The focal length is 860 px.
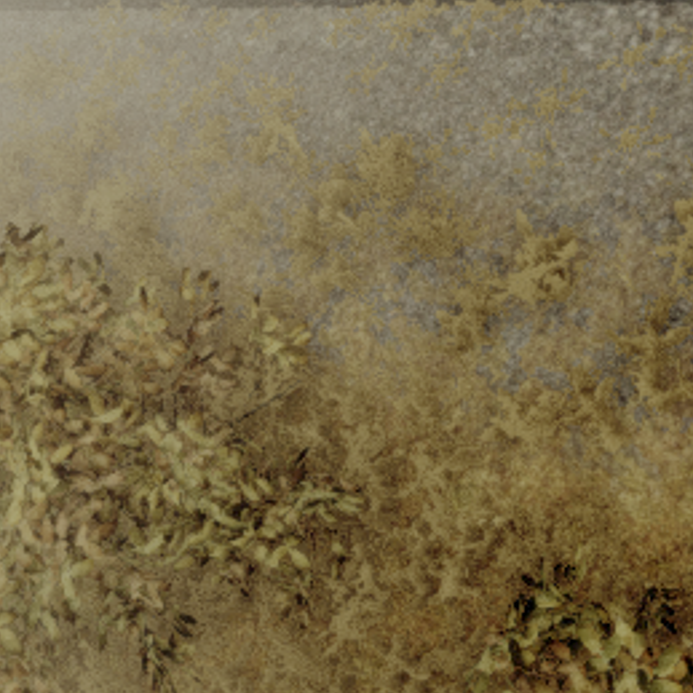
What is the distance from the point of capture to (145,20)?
10336 mm

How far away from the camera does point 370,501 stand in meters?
6.72

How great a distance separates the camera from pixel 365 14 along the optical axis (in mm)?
8103

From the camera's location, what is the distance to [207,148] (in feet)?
28.7

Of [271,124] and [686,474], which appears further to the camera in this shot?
[271,124]

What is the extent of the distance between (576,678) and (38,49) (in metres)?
11.0

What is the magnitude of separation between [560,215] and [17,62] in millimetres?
8557

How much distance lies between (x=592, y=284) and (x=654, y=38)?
207cm

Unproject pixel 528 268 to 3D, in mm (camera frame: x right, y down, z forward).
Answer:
(1262, -552, 5853)

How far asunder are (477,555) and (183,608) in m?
2.41

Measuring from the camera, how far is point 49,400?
17.2 ft

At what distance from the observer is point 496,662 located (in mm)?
4237

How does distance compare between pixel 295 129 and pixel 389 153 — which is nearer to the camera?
pixel 389 153

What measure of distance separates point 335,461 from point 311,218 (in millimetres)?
2165

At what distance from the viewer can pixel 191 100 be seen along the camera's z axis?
9421mm

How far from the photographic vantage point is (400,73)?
7.85 m

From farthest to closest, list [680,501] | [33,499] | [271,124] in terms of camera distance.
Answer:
[271,124]
[680,501]
[33,499]

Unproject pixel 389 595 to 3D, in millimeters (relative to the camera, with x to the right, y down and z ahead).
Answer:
(315, 1755, 6254)

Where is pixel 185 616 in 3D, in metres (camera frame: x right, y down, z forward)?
(-1.20, 2.02, 6.67)

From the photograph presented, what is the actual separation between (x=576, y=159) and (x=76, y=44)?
747cm

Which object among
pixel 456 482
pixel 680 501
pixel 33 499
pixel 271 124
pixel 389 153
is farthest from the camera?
pixel 271 124

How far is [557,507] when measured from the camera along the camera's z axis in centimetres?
602
